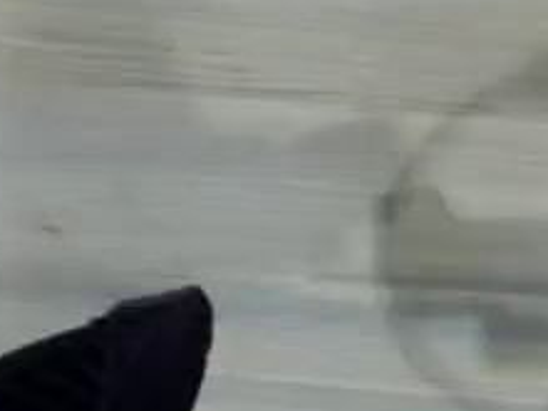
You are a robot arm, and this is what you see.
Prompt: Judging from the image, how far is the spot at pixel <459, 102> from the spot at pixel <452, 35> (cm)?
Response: Close to 3.3 cm.

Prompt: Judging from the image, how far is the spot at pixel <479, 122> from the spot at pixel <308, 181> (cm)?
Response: Close to 9.2 cm.

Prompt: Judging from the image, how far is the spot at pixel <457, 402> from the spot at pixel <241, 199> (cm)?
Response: Close to 15.4 cm.

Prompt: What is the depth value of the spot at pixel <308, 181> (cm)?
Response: Looks like 46.5 cm.

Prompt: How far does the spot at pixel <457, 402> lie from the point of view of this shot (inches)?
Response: It's roughly 18.1 in from the lens.

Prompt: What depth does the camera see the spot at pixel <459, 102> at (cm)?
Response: The spot at pixel <459, 102> sits about 44.6 cm away.

